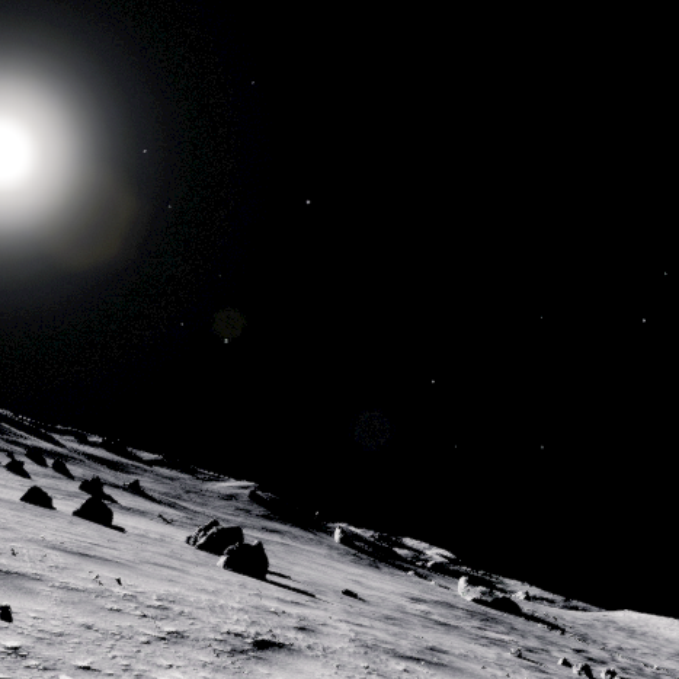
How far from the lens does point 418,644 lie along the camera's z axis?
6361mm

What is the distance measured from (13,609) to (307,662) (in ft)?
6.81

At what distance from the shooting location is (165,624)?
3.14 m

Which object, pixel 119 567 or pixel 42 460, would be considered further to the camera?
pixel 42 460

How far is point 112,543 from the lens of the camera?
8.10 metres

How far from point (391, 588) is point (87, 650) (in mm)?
31897

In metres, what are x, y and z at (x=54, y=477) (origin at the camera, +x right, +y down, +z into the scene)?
(-23.44, 11.51, 35.00)

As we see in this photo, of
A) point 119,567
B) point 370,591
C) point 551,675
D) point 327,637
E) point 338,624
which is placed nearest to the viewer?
point 327,637

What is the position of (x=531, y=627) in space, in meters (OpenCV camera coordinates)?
(14.38, 22.26, 35.82)

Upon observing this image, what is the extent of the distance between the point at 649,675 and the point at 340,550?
5215 cm

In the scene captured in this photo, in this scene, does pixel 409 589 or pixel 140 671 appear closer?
pixel 140 671

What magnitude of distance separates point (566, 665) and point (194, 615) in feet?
40.4

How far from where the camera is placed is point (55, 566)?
4.03m

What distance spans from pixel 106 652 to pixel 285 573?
16.2 metres

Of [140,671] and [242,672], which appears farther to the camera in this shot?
[242,672]

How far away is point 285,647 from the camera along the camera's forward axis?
11.8 ft

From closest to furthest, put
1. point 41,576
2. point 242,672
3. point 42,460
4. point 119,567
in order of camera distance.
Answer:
1. point 242,672
2. point 41,576
3. point 119,567
4. point 42,460

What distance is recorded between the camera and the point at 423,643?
6793mm

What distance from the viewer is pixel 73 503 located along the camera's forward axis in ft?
71.4

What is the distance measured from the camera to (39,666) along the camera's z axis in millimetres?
1788

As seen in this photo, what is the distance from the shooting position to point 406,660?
15.4 ft

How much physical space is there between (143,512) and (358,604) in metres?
22.1

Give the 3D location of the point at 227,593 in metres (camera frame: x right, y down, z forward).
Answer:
(-1.45, 3.29, 5.60)
